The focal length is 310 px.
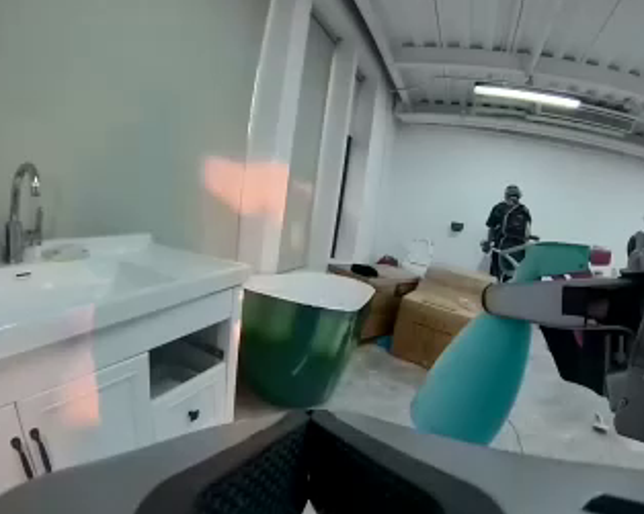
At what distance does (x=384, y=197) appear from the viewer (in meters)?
5.352

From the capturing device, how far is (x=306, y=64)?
246.8cm

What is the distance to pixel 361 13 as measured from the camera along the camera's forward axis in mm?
2599

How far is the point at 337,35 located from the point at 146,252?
308.5cm

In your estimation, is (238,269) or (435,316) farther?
(435,316)

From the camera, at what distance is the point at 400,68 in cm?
385.4

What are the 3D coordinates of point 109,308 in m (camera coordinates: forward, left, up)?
(0.499, 0.394, -0.097)

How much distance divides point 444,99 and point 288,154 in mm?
4214

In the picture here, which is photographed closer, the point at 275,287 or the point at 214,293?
the point at 214,293

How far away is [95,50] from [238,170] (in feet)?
3.506

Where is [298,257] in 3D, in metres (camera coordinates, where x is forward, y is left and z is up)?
(2.990, 0.229, -0.001)

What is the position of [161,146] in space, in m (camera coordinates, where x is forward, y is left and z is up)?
(1.245, 0.723, 0.503)

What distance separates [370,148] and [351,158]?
283mm

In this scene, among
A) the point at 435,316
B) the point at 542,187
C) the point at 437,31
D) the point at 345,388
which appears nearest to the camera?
the point at 345,388

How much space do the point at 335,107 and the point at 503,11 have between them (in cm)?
201.6

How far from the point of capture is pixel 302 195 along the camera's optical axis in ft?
9.363

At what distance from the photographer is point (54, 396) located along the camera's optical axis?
1.334ft

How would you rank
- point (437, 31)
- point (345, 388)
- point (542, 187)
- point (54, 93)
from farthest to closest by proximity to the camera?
point (542, 187) → point (437, 31) → point (345, 388) → point (54, 93)

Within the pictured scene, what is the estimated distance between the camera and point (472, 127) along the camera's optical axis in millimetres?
4970

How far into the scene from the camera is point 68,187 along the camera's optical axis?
879 mm

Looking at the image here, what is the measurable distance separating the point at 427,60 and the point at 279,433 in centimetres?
451.2

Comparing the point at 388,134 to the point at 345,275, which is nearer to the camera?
the point at 345,275

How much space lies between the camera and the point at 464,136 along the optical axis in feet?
16.488
